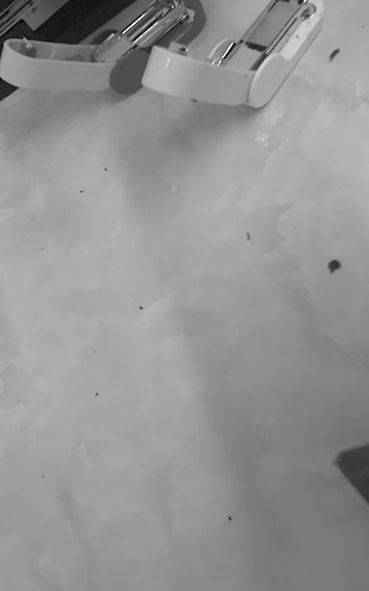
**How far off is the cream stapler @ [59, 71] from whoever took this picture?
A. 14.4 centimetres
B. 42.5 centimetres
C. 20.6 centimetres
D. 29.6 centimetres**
C

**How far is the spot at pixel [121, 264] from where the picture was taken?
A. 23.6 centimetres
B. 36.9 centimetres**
A

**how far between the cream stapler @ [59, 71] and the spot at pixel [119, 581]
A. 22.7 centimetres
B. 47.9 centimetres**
A

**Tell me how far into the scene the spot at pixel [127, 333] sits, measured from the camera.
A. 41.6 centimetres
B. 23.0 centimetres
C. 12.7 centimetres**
B

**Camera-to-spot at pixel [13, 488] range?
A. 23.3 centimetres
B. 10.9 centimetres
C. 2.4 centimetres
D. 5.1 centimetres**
A

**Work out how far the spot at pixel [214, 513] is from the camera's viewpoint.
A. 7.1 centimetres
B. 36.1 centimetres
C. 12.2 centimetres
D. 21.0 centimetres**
D

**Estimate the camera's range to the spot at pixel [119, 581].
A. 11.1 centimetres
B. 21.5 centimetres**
B

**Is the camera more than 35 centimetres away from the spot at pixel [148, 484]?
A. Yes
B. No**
B

